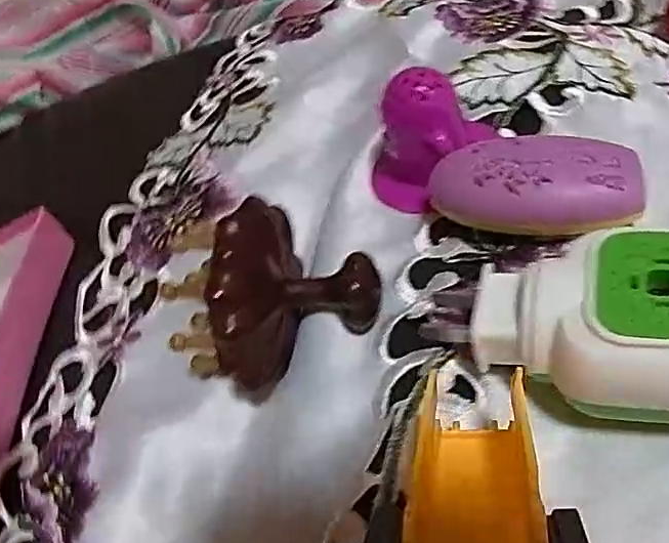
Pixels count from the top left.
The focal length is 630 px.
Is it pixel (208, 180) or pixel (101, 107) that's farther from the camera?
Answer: pixel (101, 107)
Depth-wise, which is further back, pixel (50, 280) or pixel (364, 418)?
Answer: pixel (50, 280)
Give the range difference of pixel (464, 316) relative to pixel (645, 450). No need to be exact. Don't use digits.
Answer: four centimetres
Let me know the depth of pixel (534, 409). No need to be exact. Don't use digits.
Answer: seventeen centimetres
